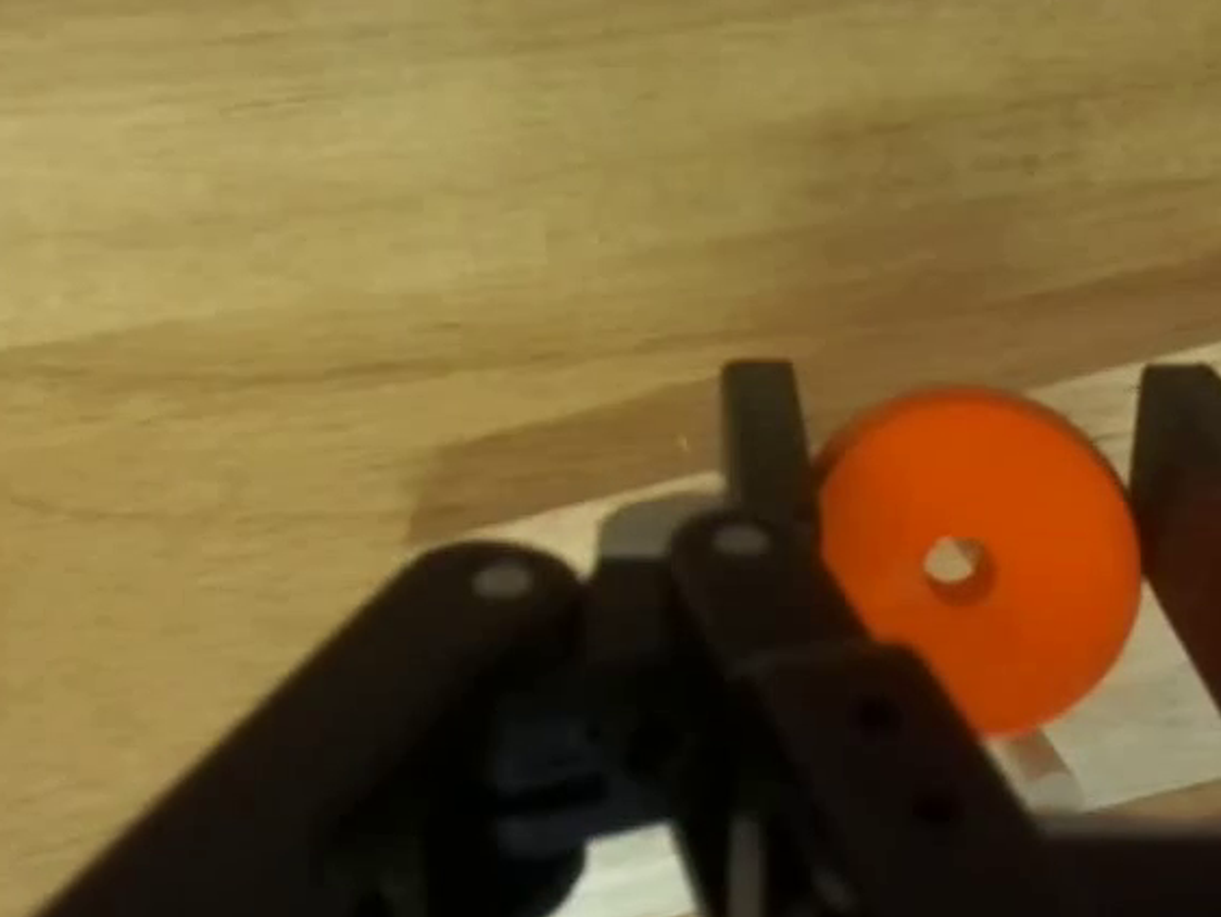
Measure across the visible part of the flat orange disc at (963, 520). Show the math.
Actual span ≈ 3.7 cm
Edges: (861, 418), (1110, 667)
Apparent span = √((1110 - 861)² + (667 - 418)²) = 352 px
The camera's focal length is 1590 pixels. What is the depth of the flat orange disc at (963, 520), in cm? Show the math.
Depth = focal length × actual span / apparent span = 1590 × 3.7 / 352 = 16.7 cm
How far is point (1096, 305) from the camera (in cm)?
20.5
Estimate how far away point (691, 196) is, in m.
0.202
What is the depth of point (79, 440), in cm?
20.2
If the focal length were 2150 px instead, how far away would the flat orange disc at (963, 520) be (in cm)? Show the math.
Depth = focal length × actual span / apparent span = 2150 × 3.7 / 352 = 22.6 cm
